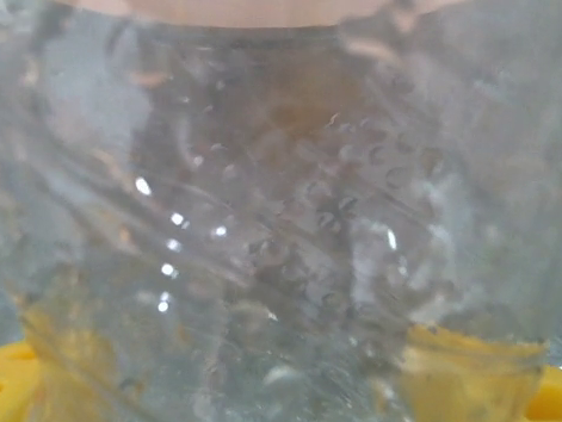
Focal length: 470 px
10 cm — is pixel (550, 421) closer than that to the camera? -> Yes.
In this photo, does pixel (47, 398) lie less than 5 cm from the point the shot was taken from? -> No.
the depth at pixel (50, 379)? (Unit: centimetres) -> 7.0 cm.
